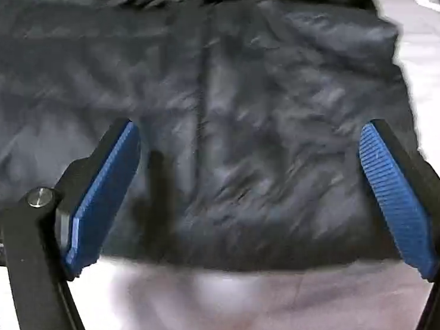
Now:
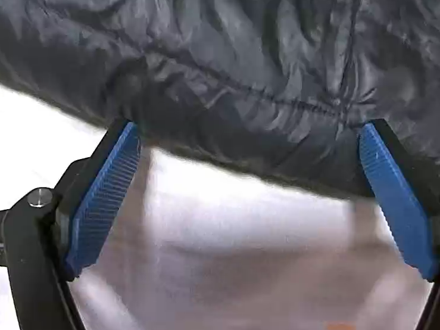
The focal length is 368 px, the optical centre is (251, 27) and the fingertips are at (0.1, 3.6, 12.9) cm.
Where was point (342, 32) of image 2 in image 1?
[188, 139]
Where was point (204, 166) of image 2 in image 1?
[125, 260]
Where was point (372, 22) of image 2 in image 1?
[222, 118]
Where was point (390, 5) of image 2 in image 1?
[242, 92]
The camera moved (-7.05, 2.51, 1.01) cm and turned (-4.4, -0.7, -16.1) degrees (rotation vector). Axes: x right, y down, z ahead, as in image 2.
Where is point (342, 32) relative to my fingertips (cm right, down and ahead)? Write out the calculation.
Match in image 1: (188, 139)
Lens distortion: small
With the camera's turn undone = (188, 139) rotated by (4.4, 0.7, 16.1) degrees = (170, 88)
Parallax in x = 170 − 342 = -172 px
Pixels from centre = 170 − 251 = -81 px
Depth = (focal length × move right − pixels from centre × move ahead) ÷ parallax = (368 × (-7.05) − (-81) × 1.01) ÷ (-172) = (-2594.4 − (-81.81)) ÷ (-172) = -2512.59 ÷ (-172) = 14.6 cm
Right of the camera = (x − centre x) × depth ÷ focal length = (342 − 251) × 14.6 ÷ 368 = 3.6 cm
Down from the camera = (y − centre y) × depth ÷ focal length = (32 − 27) × 14.6 ÷ 368 = 0.2 cm
From the fingertips = (right, down, depth) − fingertips = (3.6, 0.2, 14.6) − (0.1, 3.6, 12.9) = (3.5, -3.4, 1.7) cm
Would the fingertips close on that exact spot? no
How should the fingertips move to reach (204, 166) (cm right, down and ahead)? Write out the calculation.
Match in image 1: (125, 260)
Lens distortion: too large to triangulate
Depth ≈ 14.3 cm
Right of the camera ≈ -1.9 cm
Down from the camera ≈ 5.7 cm
From the fingertips = (right, down, depth) − fingertips = (-1.9, 5.7, 14.3) − (0.1, 3.6, 12.9) = (-2.0, 2.1, 1.4) cm
Would the fingertips close on that exact spot? no
